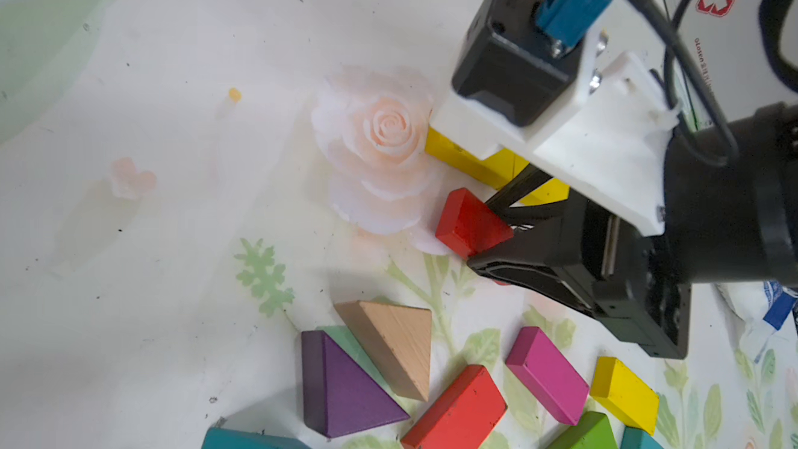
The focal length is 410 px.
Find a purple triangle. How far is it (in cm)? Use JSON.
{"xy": [344, 399], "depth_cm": 17.2}
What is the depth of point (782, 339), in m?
0.492
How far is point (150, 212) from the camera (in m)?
0.172
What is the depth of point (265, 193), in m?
0.197
